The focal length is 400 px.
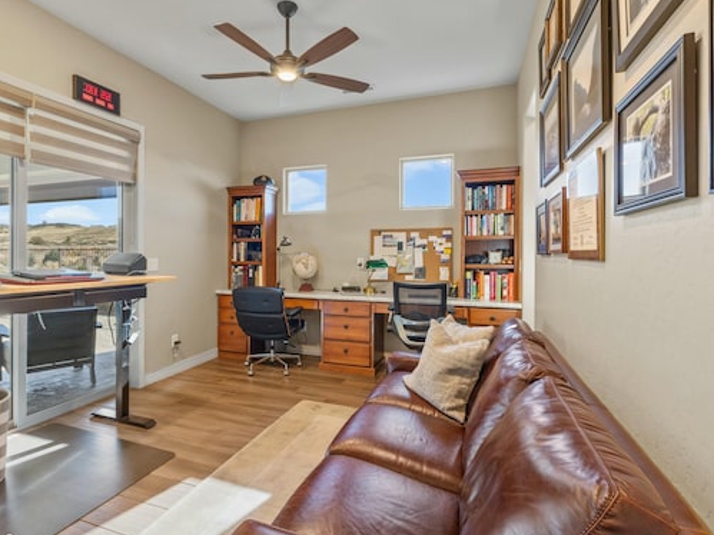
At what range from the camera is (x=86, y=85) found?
9.72ft

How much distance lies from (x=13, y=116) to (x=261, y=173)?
2.76m

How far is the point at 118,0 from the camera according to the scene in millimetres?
2639

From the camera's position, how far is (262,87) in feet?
13.3

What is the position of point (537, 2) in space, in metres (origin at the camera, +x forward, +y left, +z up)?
(2.84, -1.25, 1.86)

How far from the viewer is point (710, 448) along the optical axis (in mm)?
838

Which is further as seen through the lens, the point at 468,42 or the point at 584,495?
the point at 468,42

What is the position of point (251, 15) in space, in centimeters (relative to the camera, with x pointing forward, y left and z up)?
(286, 79, 187)

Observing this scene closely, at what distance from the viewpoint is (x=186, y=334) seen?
417 centimetres

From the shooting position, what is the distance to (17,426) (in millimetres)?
2603

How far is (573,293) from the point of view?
188 cm

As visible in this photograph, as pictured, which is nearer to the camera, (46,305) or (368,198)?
(46,305)

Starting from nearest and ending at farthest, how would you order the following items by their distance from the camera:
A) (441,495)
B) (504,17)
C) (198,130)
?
(441,495) → (504,17) → (198,130)

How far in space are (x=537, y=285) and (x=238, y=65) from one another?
10.5ft

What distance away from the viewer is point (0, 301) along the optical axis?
1785 millimetres

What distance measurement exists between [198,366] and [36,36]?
126 inches

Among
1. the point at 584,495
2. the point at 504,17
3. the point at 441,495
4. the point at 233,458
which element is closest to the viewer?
the point at 584,495

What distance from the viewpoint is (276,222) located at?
4.96 metres

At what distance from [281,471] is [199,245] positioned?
115 inches

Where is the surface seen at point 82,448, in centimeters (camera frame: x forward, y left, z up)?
(240, 174, -115)

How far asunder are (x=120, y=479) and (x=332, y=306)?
2.48 meters

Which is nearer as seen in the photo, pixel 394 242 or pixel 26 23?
pixel 26 23

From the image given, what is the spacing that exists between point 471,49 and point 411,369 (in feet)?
9.02
